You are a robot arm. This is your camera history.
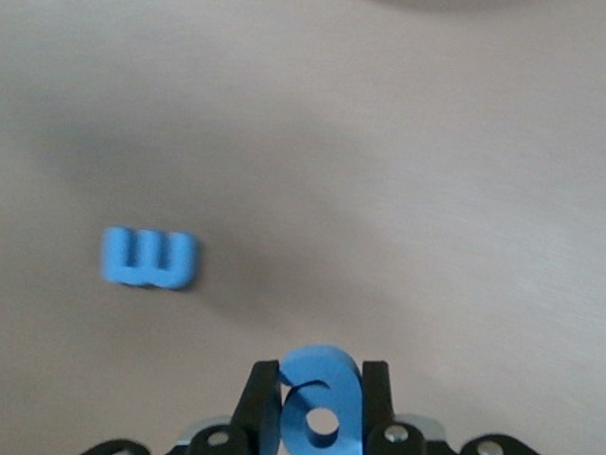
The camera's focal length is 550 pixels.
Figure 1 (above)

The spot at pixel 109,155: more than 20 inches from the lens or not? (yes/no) No
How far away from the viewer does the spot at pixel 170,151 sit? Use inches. 9.7 inches
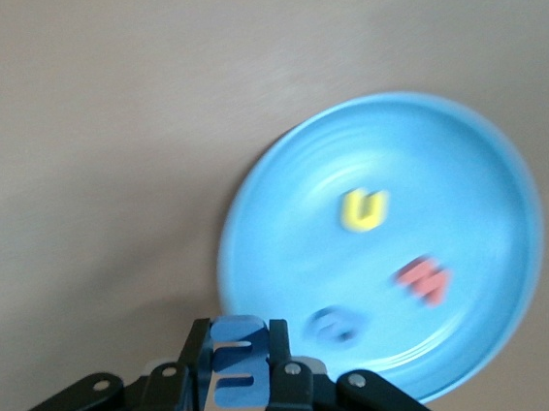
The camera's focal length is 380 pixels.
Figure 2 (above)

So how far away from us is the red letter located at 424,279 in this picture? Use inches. 9.8 inches
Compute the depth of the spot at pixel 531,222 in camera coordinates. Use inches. 9.2 inches
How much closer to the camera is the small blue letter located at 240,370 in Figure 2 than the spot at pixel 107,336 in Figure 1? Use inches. 4.2 inches
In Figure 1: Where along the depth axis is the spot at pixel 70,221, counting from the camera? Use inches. 10.0 inches
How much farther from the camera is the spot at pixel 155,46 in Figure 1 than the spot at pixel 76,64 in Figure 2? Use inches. 1.5 inches
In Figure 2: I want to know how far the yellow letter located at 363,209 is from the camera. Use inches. 9.3 inches
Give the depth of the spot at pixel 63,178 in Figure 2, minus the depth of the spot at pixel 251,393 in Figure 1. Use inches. 2.7 inches
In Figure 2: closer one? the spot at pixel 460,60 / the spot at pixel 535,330 The spot at pixel 460,60
